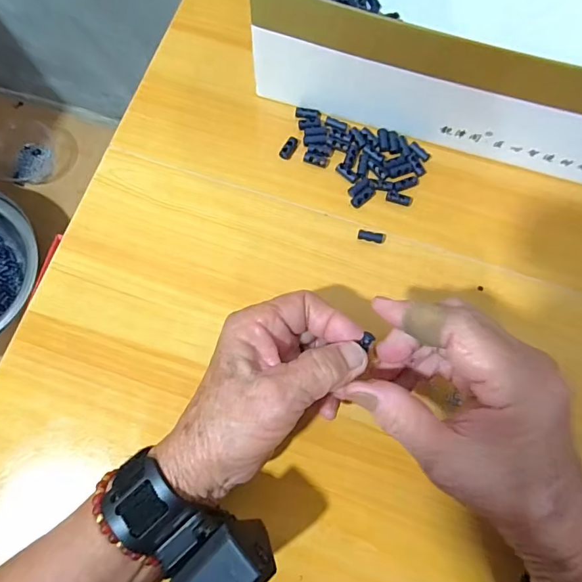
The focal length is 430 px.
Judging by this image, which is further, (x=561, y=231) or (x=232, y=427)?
(x=561, y=231)

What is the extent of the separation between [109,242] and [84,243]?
0.062 feet

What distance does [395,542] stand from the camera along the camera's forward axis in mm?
285

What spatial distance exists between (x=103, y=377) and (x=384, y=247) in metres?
0.227

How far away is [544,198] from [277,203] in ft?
0.708

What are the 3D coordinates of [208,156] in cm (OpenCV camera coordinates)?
(-6.8, -11.0, 34.8)

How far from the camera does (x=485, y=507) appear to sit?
0.689 feet

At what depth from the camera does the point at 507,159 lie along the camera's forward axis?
345 millimetres

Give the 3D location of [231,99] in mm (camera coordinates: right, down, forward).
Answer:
(-51, -163, 361)

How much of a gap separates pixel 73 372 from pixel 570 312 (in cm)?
36.1

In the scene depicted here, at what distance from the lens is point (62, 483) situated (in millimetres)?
288

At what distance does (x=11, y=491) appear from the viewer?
0.933 feet

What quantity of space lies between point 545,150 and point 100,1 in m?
0.623

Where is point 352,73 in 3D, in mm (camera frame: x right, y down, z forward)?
(43, -154, 303)

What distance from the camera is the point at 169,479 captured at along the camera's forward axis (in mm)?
225

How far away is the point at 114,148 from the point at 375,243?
22.6cm

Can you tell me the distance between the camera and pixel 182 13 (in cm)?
37.9

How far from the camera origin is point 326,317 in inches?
10.16

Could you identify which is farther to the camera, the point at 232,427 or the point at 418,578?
the point at 418,578

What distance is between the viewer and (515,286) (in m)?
0.327

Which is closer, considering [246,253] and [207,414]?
[207,414]

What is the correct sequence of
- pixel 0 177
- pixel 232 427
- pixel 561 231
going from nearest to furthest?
pixel 232 427
pixel 561 231
pixel 0 177

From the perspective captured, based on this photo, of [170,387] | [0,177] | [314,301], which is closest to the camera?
[314,301]
